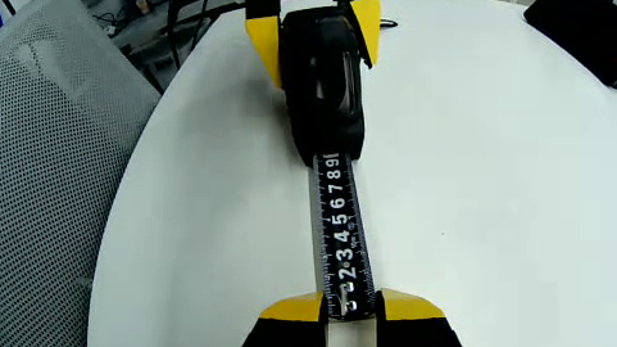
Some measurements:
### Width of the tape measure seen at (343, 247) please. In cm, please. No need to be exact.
roughly 2 centimeters

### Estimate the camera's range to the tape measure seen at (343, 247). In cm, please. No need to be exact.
roughly 13 centimeters

